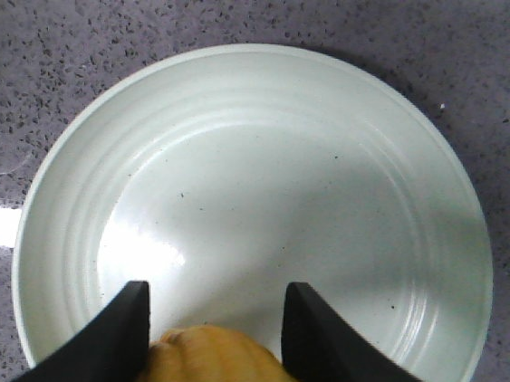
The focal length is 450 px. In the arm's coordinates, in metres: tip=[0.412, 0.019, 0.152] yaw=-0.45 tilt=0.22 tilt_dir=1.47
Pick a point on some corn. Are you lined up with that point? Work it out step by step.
Corn: at (208, 380)
Spot straight below the gripper: (219, 315)
Gap right in the image ≈ 0.000 m
Gap up in the image ≈ 0.000 m
Image right, in the arm's axes = (cos(yaw), sin(yaw)) = (cos(-0.45), sin(-0.45)) = (0.900, -0.435)
Image up, in the arm's axes = (-sin(yaw), cos(yaw)) = (0.435, 0.900)
Move = gap right * image right + gap up * image up = 0.000 * (0.900, -0.435) + 0.000 * (0.435, 0.900) = (0.000, 0.000) m
New position = tip + move = (0.412, 0.019) + (0.000, 0.000) = (0.412, 0.019) m
Length of the move = sqrt(0.000^2 + 0.000^2) = 0.000 m
Lined up (within 0.02 m)? 0.000 < 0.02, so yes
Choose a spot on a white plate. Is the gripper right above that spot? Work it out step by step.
White plate: at (233, 172)
Spot straight below the gripper: (219, 315)
Gap right in the image ≈ 0.000 m
Gap up in the image ≈ 0.030 m
Image right, in the arm's axes = (cos(yaw), sin(yaw)) = (cos(-0.45), sin(-0.45)) = (0.900, -0.435)
Image up, in the arm's axes = (-sin(yaw), cos(yaw)) = (0.435, 0.900)
Move = gap right * image right + gap up * image up = 0.000 * (0.900, -0.435) + 0.030 * (0.435, 0.900) = (0.013, 0.027) m
New position = tip + move = (0.412, 0.019) + (0.013, 0.027) = (0.425, 0.046) m
Length of the move = sqrt(0.013^2 + 0.027^2) = 0.030 m
Lined up (within 0.02 m)? 0.030 >= 0.02, so no
